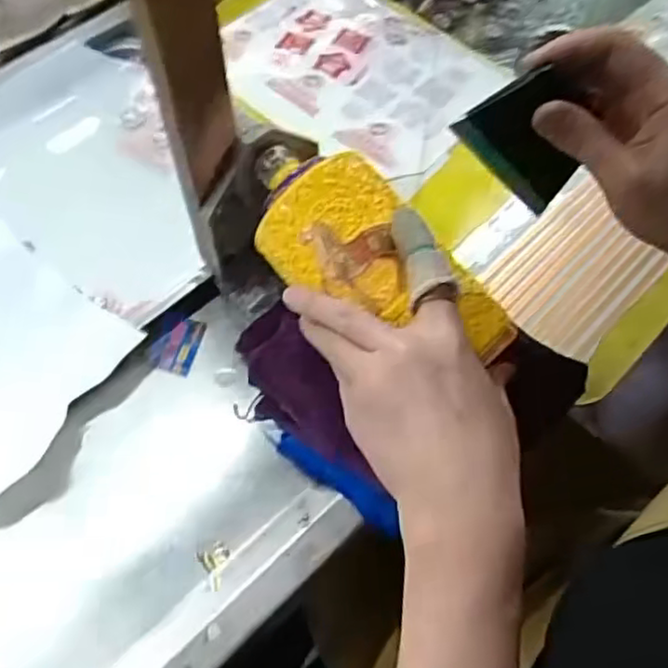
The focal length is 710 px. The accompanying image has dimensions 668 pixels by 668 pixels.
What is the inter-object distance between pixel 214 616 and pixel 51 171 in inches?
15.46

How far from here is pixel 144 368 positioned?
0.51 meters

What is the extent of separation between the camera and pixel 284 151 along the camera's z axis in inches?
17.91

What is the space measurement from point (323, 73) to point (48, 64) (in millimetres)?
246

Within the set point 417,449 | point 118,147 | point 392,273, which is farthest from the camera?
point 118,147

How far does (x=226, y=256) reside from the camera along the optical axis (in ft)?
1.69

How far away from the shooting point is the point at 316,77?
659 millimetres

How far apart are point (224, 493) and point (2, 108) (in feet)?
1.69

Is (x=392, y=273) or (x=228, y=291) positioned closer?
(x=392, y=273)

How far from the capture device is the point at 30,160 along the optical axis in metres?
0.59

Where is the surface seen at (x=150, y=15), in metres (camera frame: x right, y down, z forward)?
(-0.086, -0.149, 0.329)

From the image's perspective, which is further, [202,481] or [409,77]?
[202,481]

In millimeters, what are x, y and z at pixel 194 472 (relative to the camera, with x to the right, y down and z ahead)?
(-173, 172, 879)

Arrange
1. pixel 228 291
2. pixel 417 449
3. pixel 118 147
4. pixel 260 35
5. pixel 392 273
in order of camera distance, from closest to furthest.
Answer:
pixel 417 449
pixel 392 273
pixel 228 291
pixel 118 147
pixel 260 35

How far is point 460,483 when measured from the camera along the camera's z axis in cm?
32.9

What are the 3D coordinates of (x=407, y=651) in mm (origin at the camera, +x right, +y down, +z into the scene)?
(33, 141, 313)

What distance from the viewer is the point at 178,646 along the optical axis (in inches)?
16.33

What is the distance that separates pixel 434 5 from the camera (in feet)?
2.73

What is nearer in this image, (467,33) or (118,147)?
(118,147)

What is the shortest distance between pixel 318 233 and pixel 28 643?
2.250 feet

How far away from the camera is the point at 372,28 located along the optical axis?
687mm

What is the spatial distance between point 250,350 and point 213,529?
0.48m

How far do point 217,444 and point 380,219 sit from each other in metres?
0.54
